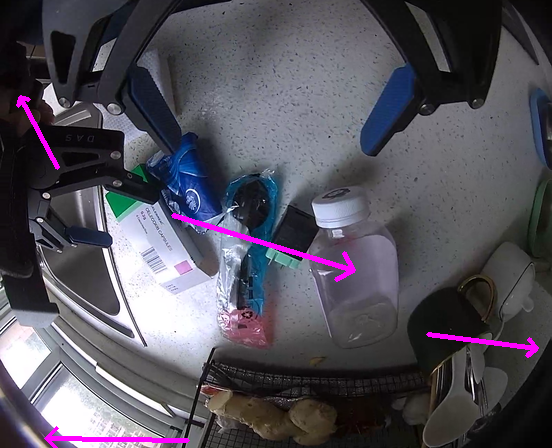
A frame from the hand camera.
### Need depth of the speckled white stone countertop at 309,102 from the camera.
Approximately 14.3 centimetres

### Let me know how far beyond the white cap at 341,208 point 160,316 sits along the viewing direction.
Approximately 12.1 centimetres

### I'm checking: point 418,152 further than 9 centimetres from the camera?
Yep

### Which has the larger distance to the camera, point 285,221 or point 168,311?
Point 168,311

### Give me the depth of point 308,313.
Approximately 20.0 centimetres

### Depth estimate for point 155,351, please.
Approximately 28.3 centimetres

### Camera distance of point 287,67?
Approximately 13.6 centimetres

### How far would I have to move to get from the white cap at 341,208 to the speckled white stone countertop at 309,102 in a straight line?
Approximately 8.6 centimetres

